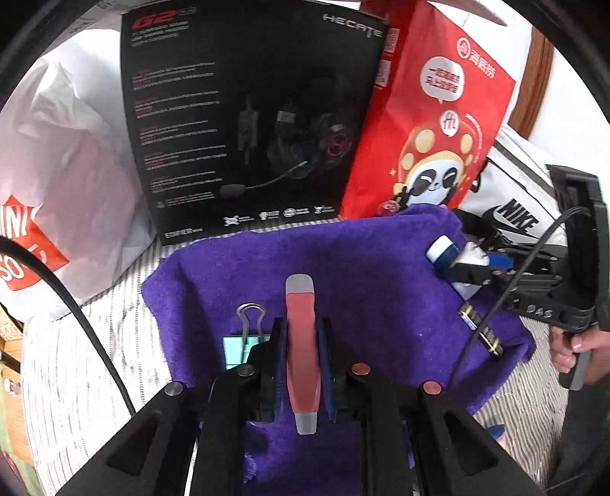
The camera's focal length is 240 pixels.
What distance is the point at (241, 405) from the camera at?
6.0 centimetres
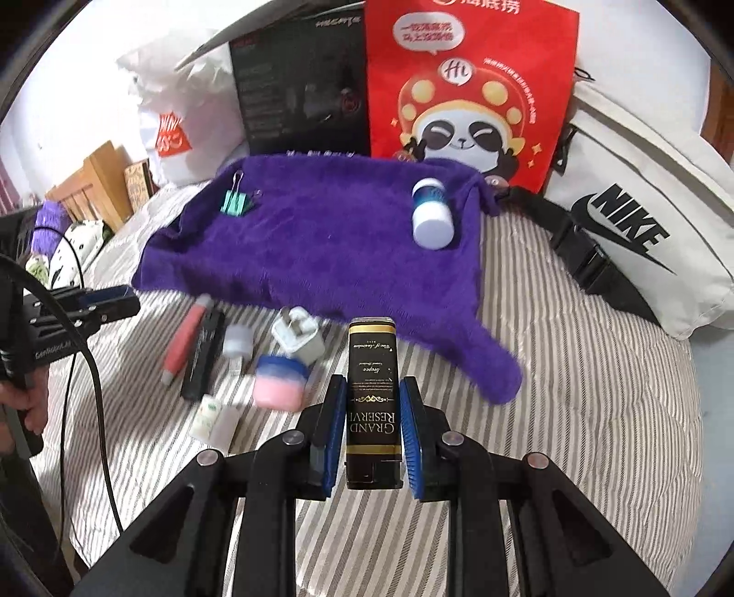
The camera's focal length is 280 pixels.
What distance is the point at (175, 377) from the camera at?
18.7 centimetres
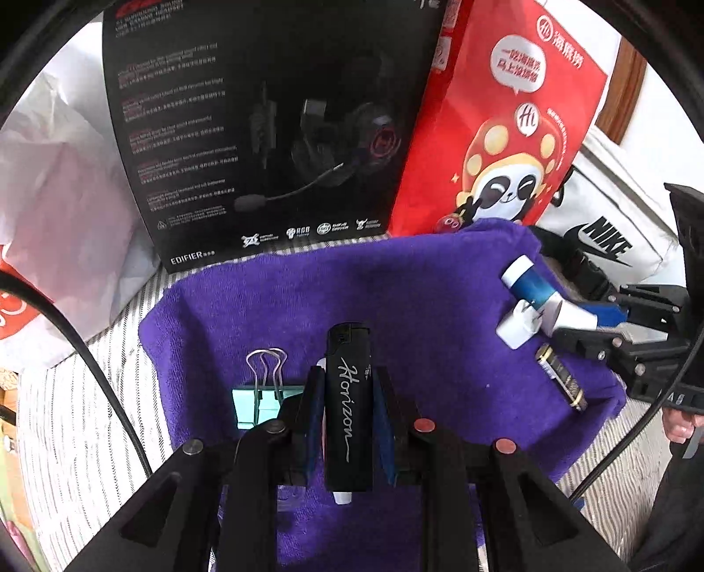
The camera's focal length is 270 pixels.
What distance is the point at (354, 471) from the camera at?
9.6 centimetres
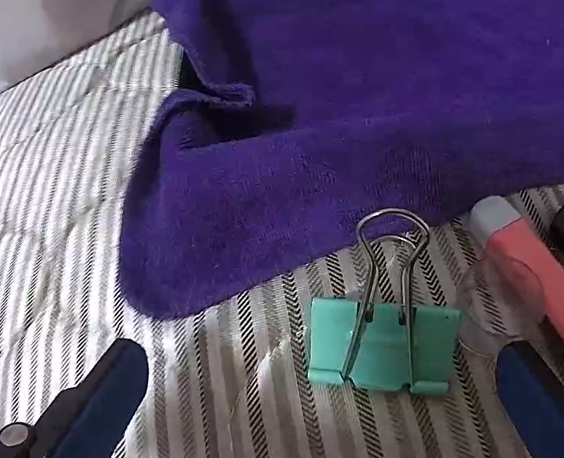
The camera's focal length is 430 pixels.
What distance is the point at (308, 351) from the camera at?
12.1 centimetres
